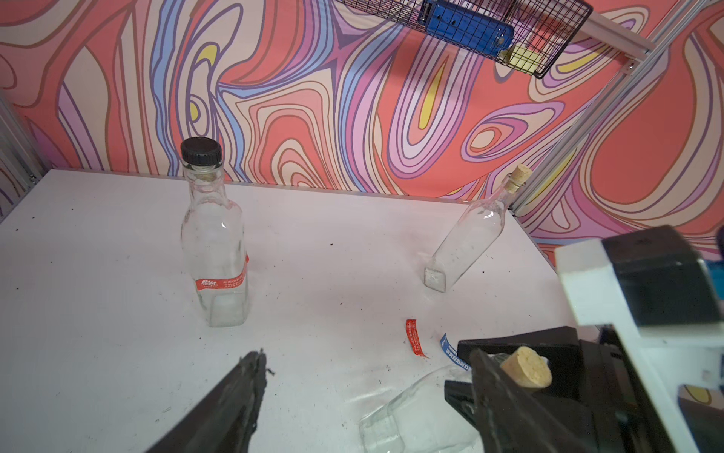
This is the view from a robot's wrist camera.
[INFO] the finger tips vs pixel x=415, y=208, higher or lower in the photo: lower
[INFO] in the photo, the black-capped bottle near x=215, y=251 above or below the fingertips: above
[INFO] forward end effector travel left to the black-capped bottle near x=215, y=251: 0.16 m
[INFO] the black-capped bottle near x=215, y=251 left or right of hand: left
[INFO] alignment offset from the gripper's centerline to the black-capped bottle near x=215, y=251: left 0.15 m, down 0.05 m
